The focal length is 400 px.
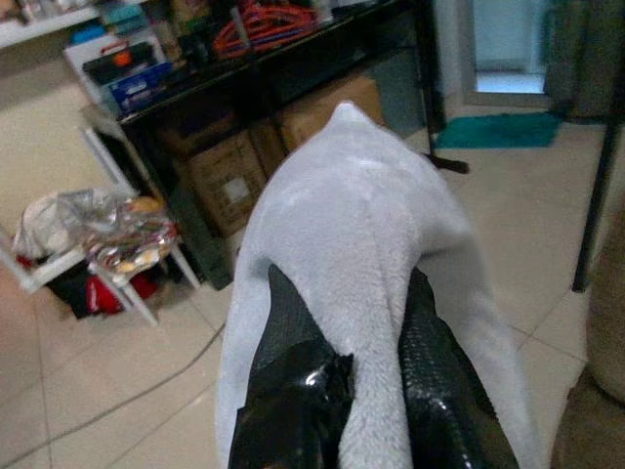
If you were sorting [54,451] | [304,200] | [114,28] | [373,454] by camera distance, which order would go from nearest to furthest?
[373,454]
[304,200]
[54,451]
[114,28]

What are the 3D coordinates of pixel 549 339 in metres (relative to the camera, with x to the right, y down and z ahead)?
(0.563, 0.259, 0.943)

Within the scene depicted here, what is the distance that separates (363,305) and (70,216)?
155.1cm

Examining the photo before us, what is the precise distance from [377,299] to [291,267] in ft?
0.06

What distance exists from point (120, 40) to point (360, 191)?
1.75m

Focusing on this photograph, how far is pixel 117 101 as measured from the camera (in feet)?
4.58

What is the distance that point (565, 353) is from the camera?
910 millimetres

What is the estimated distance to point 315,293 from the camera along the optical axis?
6.4 centimetres

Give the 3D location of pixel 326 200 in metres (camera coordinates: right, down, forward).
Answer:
(0.003, -0.006, 0.076)

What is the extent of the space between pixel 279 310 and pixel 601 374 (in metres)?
0.55

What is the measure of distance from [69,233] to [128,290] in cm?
31.8

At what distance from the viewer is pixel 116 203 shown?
1.32 meters

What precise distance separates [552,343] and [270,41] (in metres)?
1.12

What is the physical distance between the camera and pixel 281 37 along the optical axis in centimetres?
118.0

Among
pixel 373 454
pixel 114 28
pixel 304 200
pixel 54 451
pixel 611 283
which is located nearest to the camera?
pixel 373 454

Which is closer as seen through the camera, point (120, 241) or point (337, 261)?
point (337, 261)

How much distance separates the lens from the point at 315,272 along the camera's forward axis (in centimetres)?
6.6

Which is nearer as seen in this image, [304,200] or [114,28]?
[304,200]

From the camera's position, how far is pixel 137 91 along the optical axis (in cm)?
141.5

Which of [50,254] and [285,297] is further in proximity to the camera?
[50,254]

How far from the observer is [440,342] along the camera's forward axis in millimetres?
62

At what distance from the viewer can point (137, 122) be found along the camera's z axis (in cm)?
114.3

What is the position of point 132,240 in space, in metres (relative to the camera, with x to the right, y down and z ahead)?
(-0.573, 0.032, 1.261)
